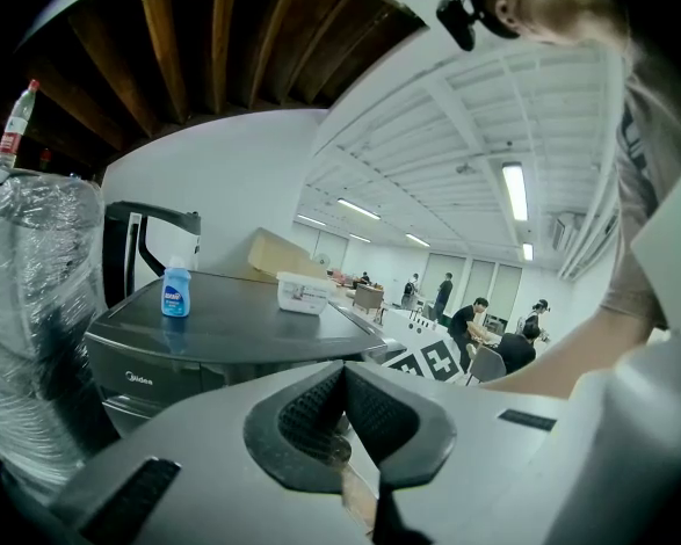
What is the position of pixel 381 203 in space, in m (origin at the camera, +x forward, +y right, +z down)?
(3.922, 0.952, -1.630)

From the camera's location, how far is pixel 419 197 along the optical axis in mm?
3135

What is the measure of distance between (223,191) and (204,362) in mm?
1516

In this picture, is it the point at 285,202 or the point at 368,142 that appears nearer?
the point at 285,202

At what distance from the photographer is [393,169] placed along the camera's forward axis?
2.516 meters

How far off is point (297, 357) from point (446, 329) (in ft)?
10.638

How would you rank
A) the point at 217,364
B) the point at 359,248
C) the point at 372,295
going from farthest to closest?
the point at 359,248 > the point at 372,295 > the point at 217,364

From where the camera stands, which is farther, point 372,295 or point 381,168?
point 372,295

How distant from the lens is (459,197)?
2551mm

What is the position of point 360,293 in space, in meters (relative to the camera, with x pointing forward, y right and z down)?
(4.862, 0.556, 0.603)

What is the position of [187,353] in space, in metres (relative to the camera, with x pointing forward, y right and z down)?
(0.185, -0.216, 0.112)

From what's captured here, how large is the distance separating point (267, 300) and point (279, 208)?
1.355 meters

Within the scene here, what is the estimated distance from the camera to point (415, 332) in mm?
3013

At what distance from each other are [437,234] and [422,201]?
1667 mm

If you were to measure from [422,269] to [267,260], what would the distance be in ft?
15.188

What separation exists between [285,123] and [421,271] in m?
4.601

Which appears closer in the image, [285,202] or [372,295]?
[285,202]

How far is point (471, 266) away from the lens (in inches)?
171.68

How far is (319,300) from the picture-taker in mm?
480

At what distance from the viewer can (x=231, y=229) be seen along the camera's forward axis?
1.339 meters

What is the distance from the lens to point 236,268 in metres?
1.446

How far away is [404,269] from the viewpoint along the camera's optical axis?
4.939m

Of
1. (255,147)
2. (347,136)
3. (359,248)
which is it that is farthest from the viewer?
(359,248)
